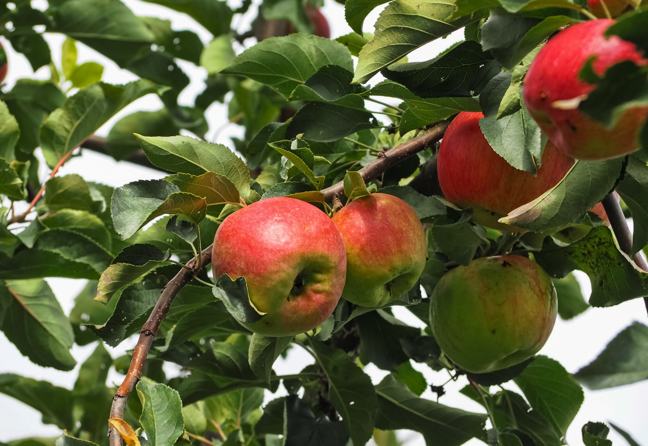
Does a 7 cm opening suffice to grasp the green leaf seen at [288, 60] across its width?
yep
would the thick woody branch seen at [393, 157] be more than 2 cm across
nope
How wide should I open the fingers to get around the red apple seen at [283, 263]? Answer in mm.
69
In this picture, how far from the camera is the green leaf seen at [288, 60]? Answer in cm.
57.1
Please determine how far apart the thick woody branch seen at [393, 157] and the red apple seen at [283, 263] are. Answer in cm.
11.4
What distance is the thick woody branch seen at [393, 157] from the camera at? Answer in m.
0.492
